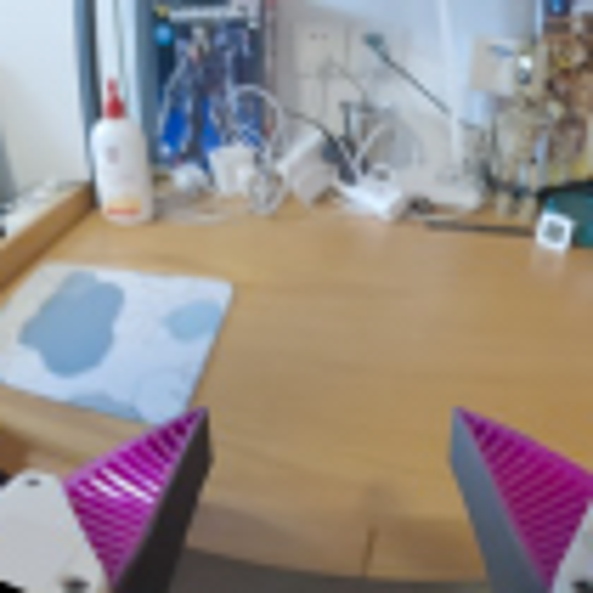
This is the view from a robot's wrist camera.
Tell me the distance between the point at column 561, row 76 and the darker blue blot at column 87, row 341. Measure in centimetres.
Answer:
72.6
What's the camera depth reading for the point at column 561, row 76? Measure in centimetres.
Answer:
60.8
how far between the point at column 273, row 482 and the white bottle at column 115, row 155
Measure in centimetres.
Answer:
47.8
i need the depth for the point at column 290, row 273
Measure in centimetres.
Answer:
57.3
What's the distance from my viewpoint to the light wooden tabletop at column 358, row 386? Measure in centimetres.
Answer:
42.0
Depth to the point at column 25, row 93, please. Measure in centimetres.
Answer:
89.1
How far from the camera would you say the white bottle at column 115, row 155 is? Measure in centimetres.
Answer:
61.5
